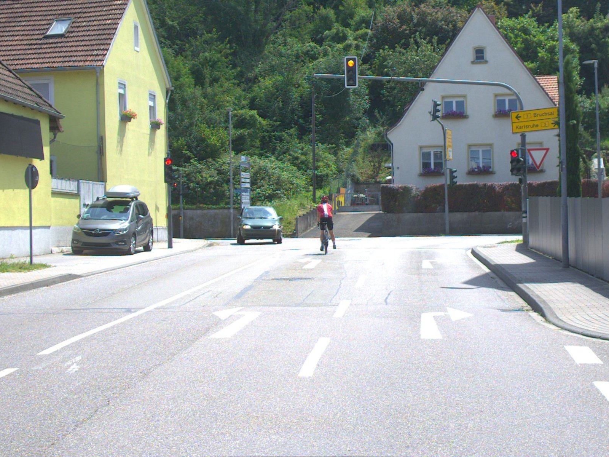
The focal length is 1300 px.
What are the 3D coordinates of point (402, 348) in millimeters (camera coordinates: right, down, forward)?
(1042, 1274, 13927)

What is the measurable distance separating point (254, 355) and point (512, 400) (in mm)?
3795

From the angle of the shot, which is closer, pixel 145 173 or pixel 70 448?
pixel 70 448

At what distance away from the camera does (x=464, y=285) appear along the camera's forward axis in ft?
79.4

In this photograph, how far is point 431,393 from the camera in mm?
10535

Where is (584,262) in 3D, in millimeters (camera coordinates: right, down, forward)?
(5781, 691, 27003)

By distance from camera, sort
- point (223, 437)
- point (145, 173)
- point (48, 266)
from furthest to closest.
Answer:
1. point (145, 173)
2. point (48, 266)
3. point (223, 437)

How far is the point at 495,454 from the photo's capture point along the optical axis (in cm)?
805

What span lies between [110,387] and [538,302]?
35.7ft

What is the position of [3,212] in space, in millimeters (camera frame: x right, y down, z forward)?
(-7879, -410, 34155)

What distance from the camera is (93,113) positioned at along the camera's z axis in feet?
147

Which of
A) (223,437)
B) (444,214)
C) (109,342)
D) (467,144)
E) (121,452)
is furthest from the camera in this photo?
(467,144)

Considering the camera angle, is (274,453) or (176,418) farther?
(176,418)

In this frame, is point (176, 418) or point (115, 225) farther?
point (115, 225)

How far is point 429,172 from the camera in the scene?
69.2m

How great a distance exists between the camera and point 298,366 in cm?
1240

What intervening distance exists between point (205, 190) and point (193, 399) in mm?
58278

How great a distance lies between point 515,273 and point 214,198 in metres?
43.2

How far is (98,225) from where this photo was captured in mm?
38501

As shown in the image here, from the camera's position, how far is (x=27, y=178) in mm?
35898

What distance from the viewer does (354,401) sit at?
10.2 m

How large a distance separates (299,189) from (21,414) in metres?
65.7

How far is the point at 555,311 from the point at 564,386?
7230 mm
